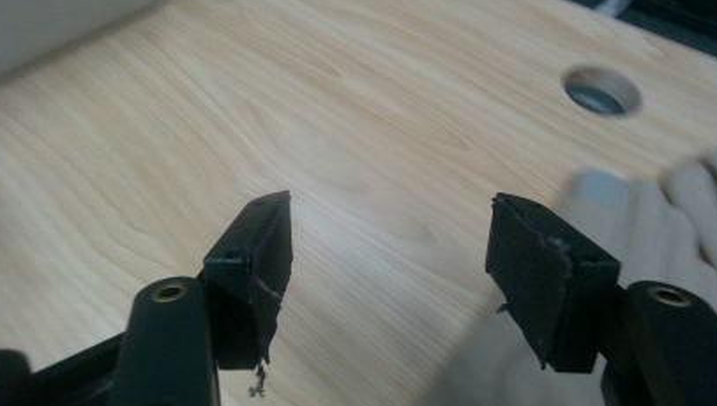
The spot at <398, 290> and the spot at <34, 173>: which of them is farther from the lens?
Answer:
the spot at <34, 173>
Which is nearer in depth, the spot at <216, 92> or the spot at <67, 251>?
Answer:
the spot at <67, 251>
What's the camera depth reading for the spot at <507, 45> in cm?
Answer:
28.0 centimetres
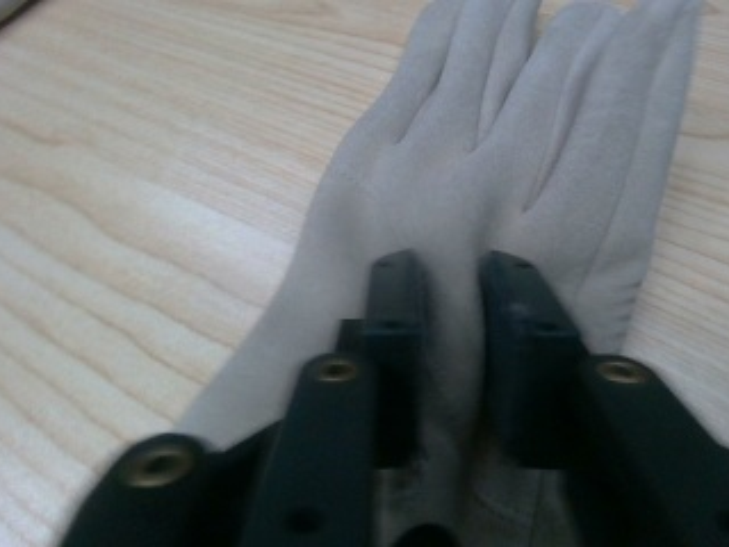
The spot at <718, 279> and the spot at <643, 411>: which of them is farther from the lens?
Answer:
the spot at <718, 279>
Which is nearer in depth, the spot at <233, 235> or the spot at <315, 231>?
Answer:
the spot at <315, 231>
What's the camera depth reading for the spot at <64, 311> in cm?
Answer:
12.5 centimetres
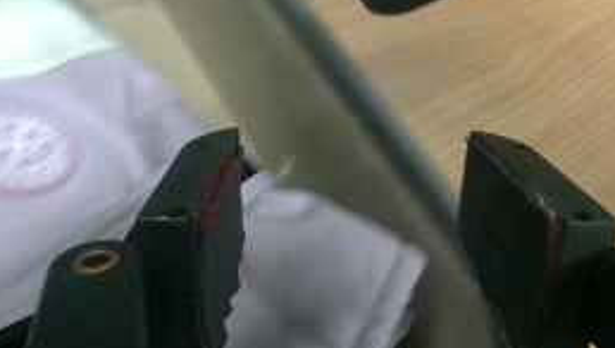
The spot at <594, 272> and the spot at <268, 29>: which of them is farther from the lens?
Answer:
the spot at <268, 29>
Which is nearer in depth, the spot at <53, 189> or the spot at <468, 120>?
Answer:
the spot at <53, 189>
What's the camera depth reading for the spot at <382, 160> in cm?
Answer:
15.3 centimetres
